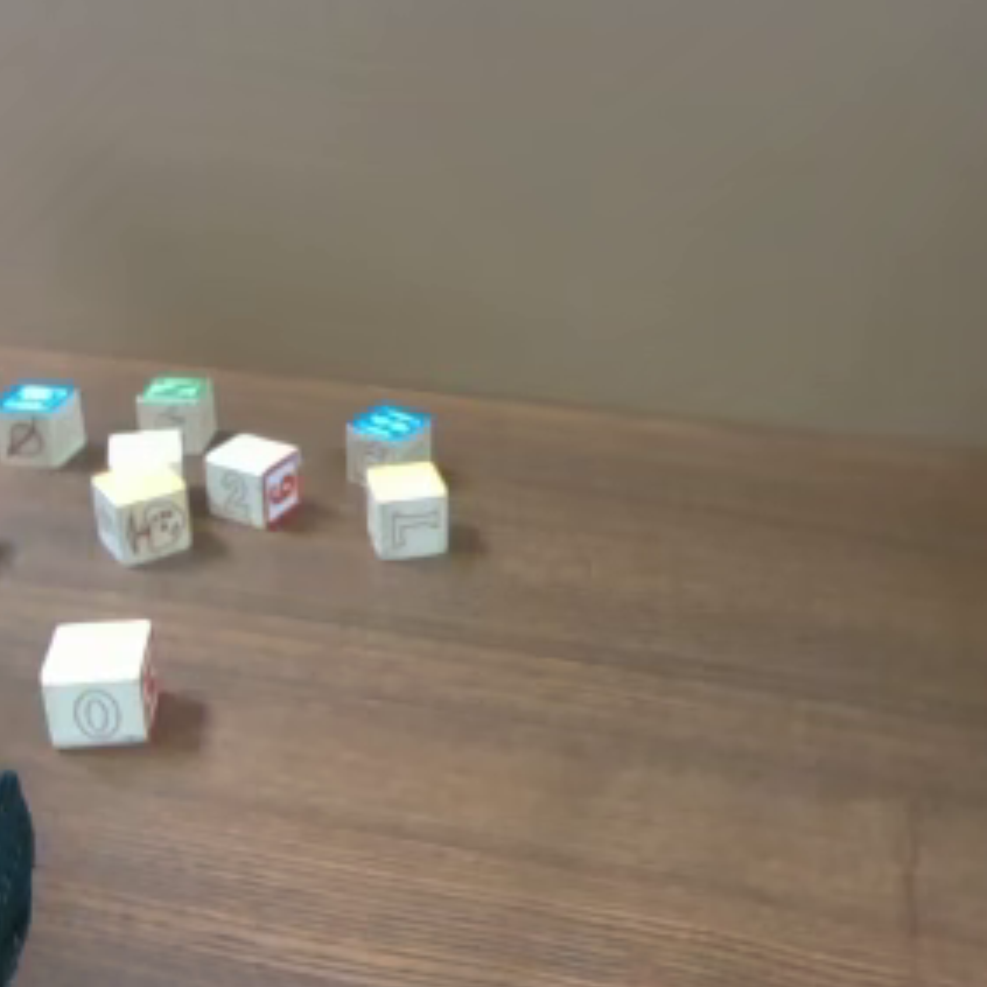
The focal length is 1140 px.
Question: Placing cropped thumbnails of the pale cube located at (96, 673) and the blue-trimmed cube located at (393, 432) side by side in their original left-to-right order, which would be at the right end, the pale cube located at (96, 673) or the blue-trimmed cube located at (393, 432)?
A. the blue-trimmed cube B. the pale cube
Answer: A.

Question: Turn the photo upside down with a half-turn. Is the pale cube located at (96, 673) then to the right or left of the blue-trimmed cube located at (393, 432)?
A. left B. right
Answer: B.

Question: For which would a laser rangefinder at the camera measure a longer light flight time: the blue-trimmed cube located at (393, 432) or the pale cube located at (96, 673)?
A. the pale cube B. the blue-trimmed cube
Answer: B.

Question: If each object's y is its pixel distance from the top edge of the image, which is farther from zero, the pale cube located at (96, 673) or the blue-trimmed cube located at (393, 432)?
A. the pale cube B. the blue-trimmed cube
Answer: A.

